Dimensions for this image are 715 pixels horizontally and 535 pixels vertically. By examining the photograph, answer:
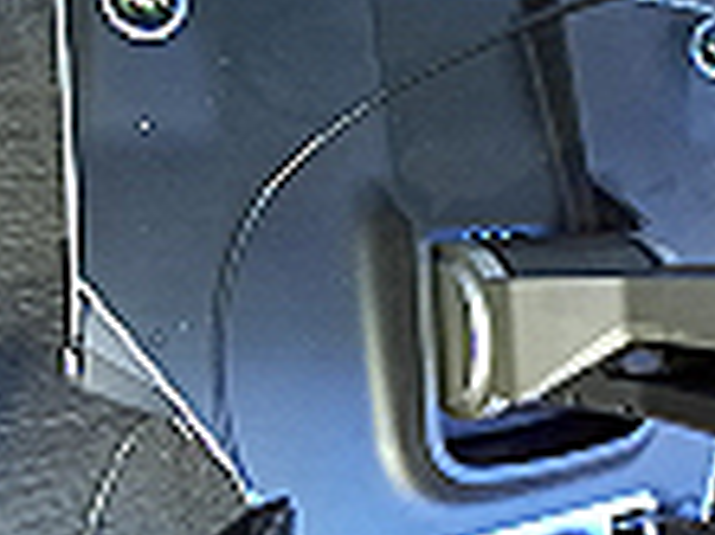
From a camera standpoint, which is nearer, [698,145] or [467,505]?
[467,505]

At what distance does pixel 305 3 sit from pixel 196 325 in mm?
271

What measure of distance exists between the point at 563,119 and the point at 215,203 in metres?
0.350

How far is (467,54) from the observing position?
1.839 ft

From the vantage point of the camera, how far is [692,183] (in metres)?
0.595

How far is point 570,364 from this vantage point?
352 mm

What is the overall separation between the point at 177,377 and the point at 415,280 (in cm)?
18.3

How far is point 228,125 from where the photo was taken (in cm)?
43.5

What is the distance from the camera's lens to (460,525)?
17.85 inches

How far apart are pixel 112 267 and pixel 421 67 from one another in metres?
0.327

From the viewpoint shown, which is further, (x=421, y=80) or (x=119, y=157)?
(x=421, y=80)

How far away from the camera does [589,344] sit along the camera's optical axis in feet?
1.126

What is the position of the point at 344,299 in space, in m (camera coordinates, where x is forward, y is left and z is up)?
(0.446, 0.010, -0.025)

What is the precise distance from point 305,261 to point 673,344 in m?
0.253

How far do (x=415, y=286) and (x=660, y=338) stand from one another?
0.555 ft

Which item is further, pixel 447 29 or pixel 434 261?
pixel 447 29

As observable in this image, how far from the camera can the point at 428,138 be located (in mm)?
526

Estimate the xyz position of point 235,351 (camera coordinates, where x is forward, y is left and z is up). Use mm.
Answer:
(416, 88, -61)

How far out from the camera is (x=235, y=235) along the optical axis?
1.400 feet

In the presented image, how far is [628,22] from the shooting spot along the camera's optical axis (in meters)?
0.591

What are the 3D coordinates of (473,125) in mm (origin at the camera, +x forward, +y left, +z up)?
(547, -110, 133)
